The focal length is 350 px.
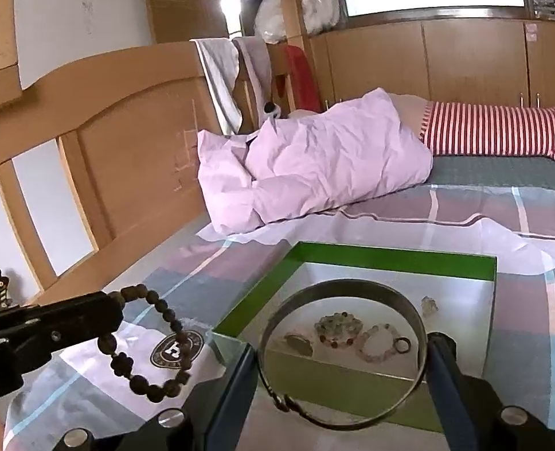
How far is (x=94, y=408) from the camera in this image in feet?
1.23

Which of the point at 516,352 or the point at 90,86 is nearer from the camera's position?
the point at 516,352

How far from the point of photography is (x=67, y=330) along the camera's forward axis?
140 mm

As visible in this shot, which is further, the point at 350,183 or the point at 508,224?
the point at 350,183

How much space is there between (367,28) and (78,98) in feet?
3.50

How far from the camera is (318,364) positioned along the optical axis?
29.1 centimetres

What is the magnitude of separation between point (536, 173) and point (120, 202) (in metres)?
1.00

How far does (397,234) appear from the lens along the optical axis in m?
0.62

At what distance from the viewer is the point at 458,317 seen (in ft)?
1.24

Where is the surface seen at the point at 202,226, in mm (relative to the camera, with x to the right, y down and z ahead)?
(-186, 1, 855)

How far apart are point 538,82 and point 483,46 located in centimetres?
24.2

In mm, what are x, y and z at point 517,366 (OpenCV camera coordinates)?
(246, 146, 284)

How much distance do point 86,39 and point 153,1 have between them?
60.9 centimetres

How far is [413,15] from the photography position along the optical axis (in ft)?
3.70

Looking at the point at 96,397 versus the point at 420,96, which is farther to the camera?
the point at 420,96

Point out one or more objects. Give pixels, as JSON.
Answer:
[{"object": "thin metal bangle", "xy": [343, 287]}, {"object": "green box", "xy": [491, 287]}]

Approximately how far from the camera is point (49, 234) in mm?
1569

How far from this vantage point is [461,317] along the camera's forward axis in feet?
1.23
